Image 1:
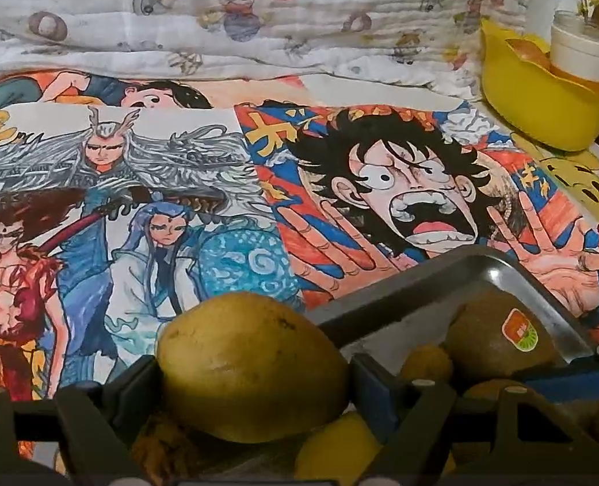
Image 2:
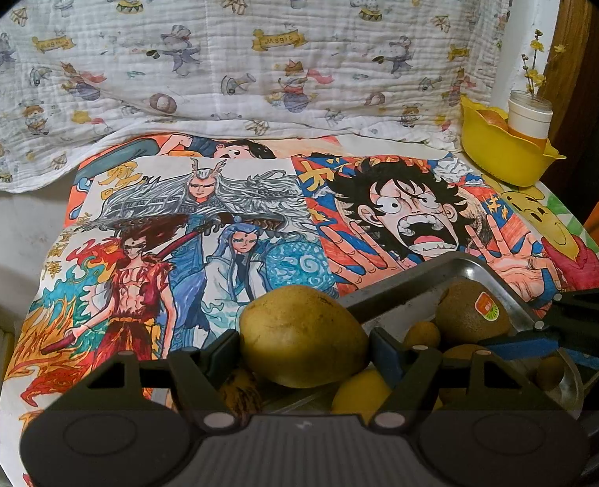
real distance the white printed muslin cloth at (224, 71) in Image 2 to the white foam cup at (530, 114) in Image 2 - 464 millimetres
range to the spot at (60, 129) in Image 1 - 290 millimetres
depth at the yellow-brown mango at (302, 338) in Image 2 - 127 millimetres
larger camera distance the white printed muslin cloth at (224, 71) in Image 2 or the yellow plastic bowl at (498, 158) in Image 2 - the yellow plastic bowl
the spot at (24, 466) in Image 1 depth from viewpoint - 54 millimetres
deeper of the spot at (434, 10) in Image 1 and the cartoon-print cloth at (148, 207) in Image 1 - the spot at (434, 10) in Image 1
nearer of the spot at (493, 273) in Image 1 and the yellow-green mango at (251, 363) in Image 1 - the yellow-green mango at (251, 363) in Image 1
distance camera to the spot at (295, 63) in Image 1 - 429 millimetres
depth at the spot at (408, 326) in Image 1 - 232 millimetres
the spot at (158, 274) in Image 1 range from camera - 218 millimetres
